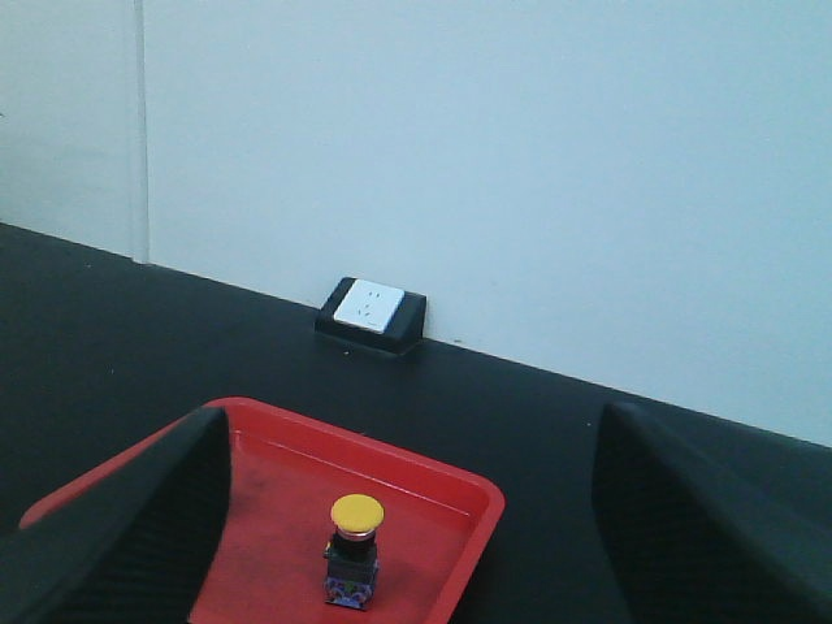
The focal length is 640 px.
**Question:** Quick check: the yellow button wider than 3 in?
**Answer:** No.

**Question:** How far is the tray from where the picture was taken? Use inches.
**Answer:** Around 25.9 in.

